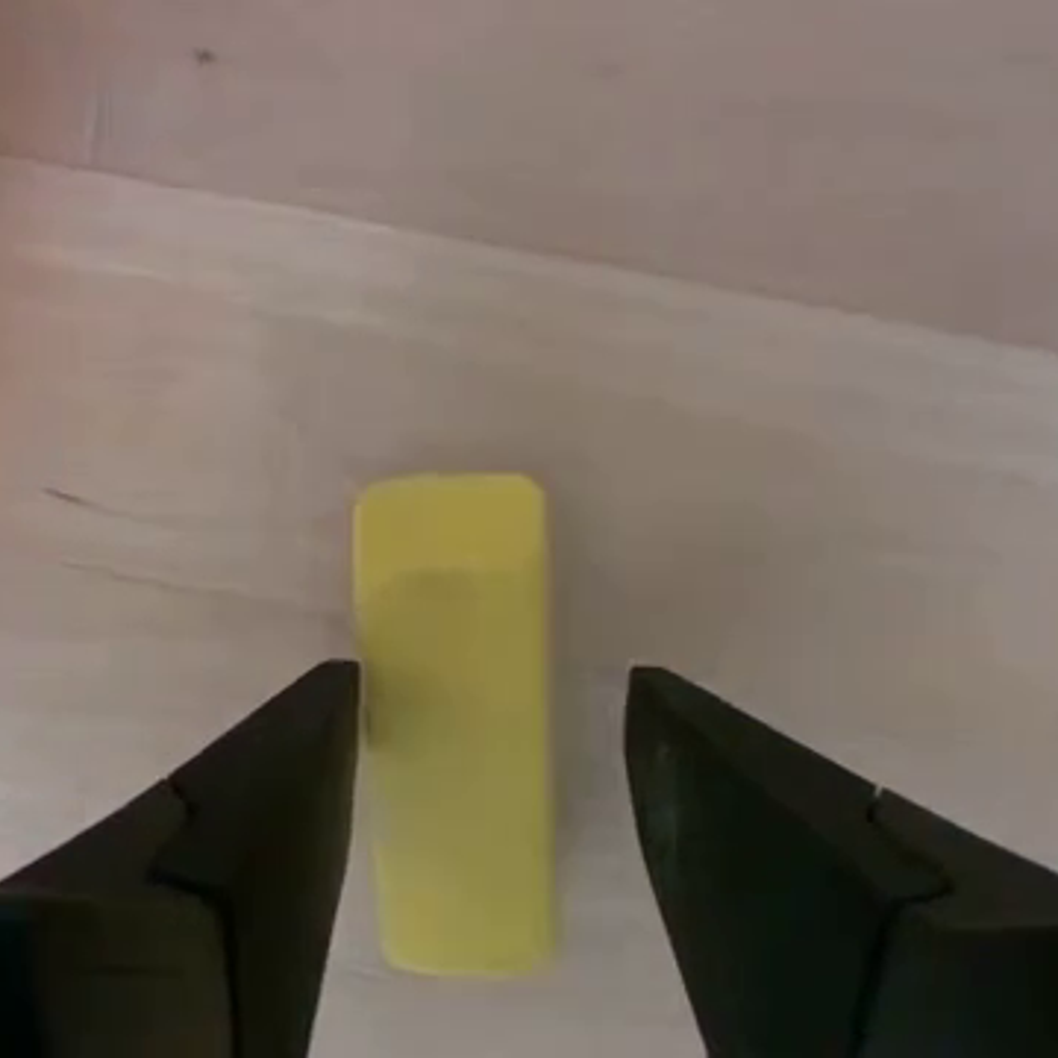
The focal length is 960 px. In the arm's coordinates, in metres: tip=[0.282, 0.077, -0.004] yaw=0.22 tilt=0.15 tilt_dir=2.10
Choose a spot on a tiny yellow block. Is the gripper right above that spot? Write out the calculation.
Tiny yellow block: pixel (456, 771)
Where the gripper would land: (487, 704)
Offset right in the image ~ -0.003 m
Offset up in the image ~ -0.006 m
Image right, in the arm's axes = (cos(yaw), sin(yaw)) = (cos(0.22), sin(0.22)) = (0.976, 0.218)
Image up, in the arm's axes = (-sin(yaw), cos(yaw)) = (-0.218, 0.976)
Move = offset right * image right + offset up * image up = -0.003 * (0.976, 0.218) + (-0.006) * (-0.218, 0.976) = (-0.002, -0.007) m
New position = tip + move = (0.282, 0.077) + (-0.002, -0.007) = (0.280, 0.070) m
Distance to move = sqrt((-0.002)**2 + (-0.007)**2) = 0.007 m
Lined up (within 0.02 m)? 0.007 < 0.02, so yes
